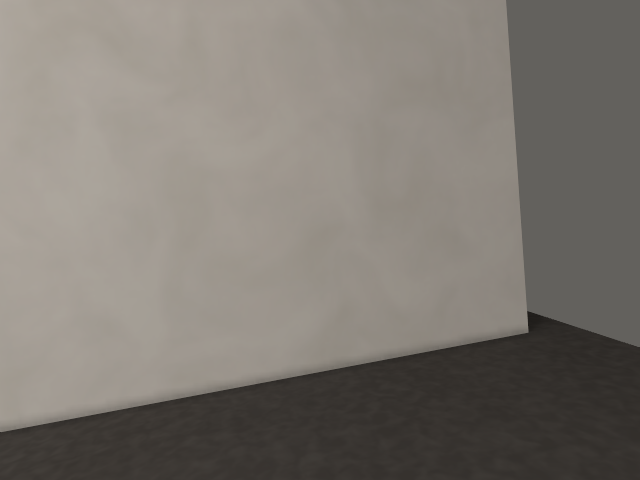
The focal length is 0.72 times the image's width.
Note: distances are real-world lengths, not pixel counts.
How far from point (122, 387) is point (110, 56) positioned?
42.88 inches

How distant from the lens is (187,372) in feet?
5.28

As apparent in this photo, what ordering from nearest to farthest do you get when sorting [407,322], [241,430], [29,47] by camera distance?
[241,430] < [29,47] < [407,322]

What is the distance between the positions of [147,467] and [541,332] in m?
1.53

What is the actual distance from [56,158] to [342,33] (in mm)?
1049

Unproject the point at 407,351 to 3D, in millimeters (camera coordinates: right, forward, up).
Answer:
(337, 1787, -429)

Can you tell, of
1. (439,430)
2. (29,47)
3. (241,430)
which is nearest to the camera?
(439,430)

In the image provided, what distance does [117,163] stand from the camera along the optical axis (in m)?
1.51

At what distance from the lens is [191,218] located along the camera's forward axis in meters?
1.58

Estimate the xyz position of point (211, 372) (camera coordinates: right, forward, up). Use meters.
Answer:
(-0.380, 1.626, -0.465)

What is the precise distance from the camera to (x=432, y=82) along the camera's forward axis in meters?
1.74

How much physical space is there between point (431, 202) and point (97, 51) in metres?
1.26

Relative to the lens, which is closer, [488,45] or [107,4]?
[107,4]

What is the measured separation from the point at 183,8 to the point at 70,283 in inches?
38.35

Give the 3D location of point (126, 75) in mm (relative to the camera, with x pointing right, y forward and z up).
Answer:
(-627, 1504, 533)

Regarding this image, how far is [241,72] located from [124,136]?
17.46 inches

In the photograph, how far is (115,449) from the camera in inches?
51.21

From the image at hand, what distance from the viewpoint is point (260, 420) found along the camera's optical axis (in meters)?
1.38

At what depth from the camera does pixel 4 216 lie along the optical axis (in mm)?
1453

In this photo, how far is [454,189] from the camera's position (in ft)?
5.86

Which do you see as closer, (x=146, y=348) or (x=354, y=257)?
(x=146, y=348)

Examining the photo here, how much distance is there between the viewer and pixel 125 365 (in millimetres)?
1561

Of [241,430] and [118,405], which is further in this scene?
[118,405]
